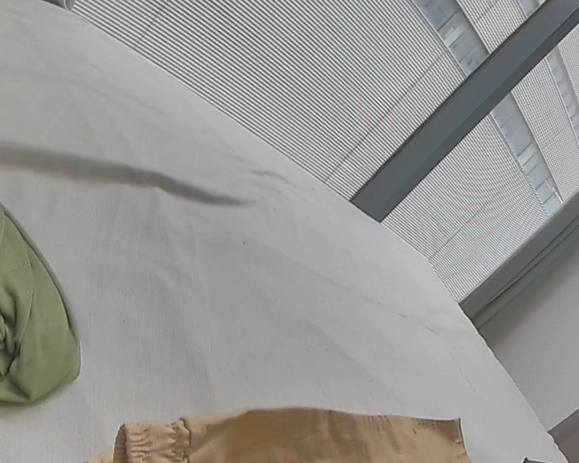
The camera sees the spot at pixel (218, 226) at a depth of five hundred one millimetres.
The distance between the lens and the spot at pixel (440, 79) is one thousand three hundred fifty-one millimetres.
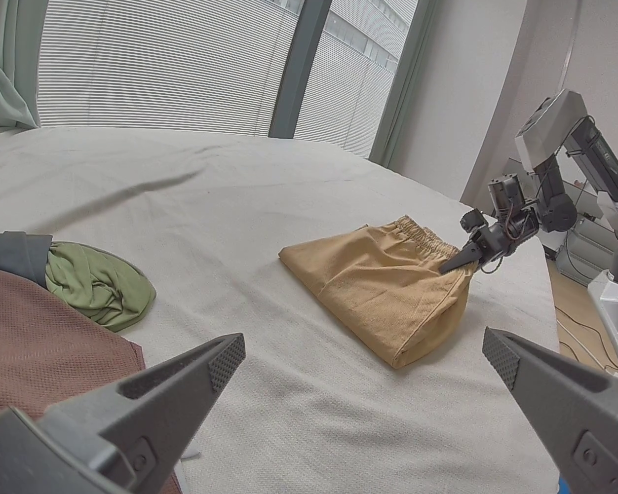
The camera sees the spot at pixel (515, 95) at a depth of one thousand six hundred ninety millimetres.
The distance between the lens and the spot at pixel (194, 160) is seven hundred twenty millimetres.
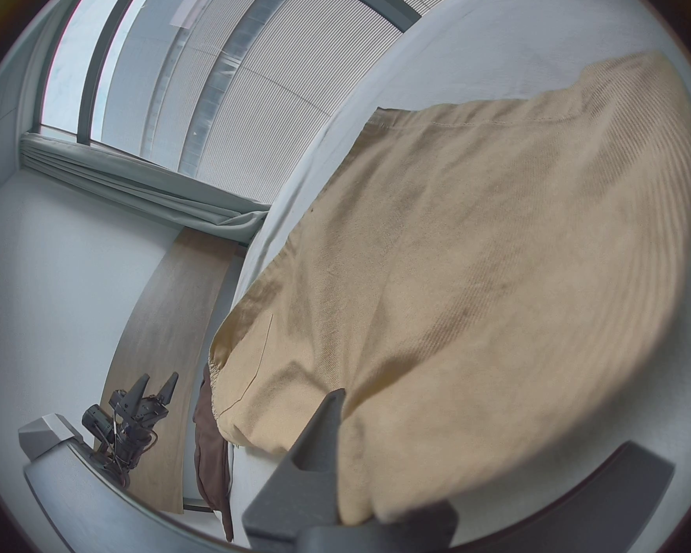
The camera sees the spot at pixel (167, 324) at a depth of seven hundred fifty-four millimetres.
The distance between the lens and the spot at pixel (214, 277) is one thousand fifty-eight millimetres.
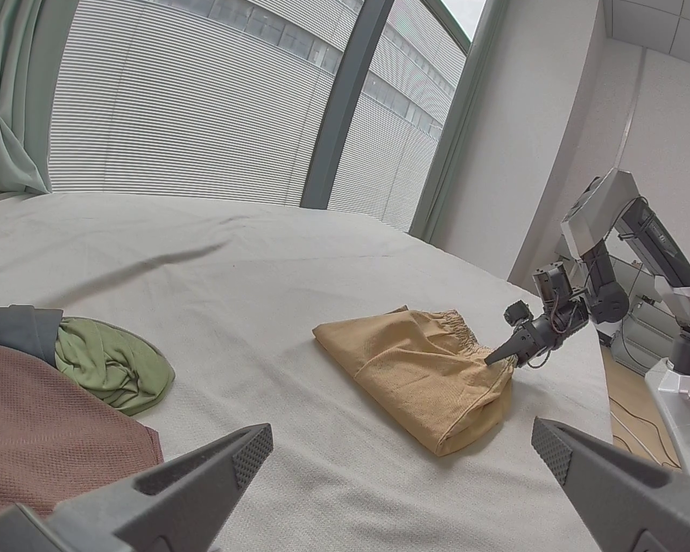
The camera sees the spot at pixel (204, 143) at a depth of one thousand one hundred seven millimetres.
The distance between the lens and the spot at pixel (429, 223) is two thousand one hundred seventy-six millimetres.
